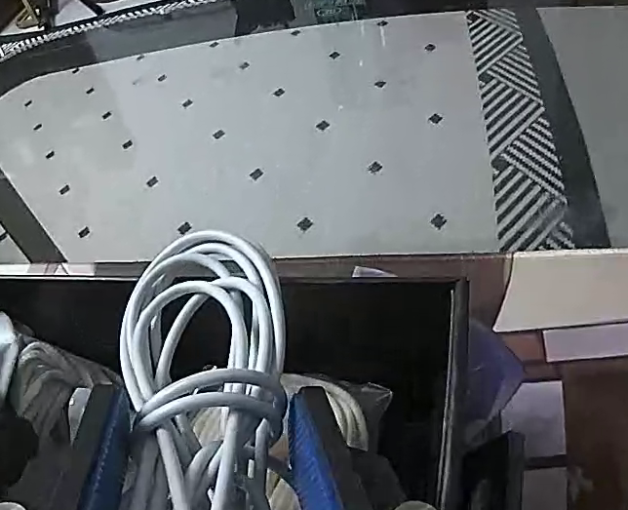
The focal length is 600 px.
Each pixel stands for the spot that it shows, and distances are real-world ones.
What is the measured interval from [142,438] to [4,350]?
0.06 meters

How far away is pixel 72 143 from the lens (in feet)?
1.28

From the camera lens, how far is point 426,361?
0.504ft

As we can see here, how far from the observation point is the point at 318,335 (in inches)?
6.31

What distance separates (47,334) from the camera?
184 mm

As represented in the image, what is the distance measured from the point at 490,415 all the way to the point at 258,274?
0.10 metres

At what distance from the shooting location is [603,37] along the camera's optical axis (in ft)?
1.17

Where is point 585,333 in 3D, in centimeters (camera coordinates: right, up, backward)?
(10.1, -2.8, -20.3)

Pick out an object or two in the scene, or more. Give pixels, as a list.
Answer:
- white cable coil (210, 362)

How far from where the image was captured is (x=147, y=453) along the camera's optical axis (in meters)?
0.11

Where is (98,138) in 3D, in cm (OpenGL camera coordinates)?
(-14.5, 8.0, -38.6)

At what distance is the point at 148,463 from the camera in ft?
0.34

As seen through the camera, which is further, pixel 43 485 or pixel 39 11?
pixel 39 11

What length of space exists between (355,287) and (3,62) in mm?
492

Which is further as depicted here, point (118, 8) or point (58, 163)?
point (118, 8)

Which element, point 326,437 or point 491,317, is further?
point 491,317

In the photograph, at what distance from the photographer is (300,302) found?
0.15 metres

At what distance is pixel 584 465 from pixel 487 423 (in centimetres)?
3.7
